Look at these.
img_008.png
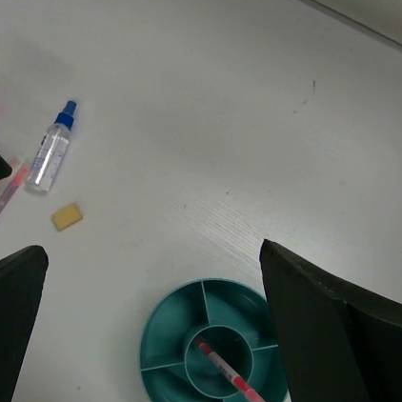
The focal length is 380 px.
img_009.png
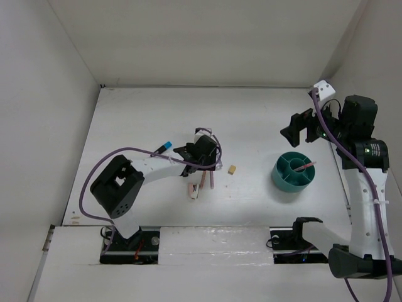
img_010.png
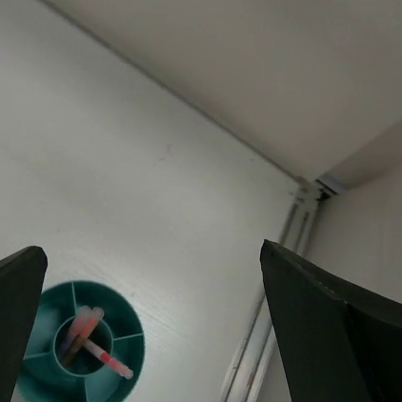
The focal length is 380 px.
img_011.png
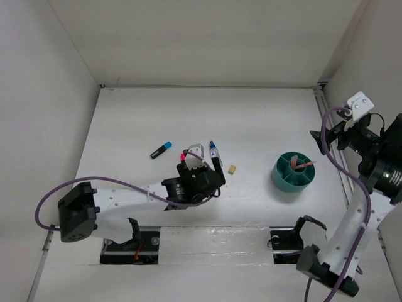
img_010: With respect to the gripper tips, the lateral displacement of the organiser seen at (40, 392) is 13.0 centimetres to the left.
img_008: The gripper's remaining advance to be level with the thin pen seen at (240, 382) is 0.7 centimetres.
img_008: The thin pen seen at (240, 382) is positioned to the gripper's right.
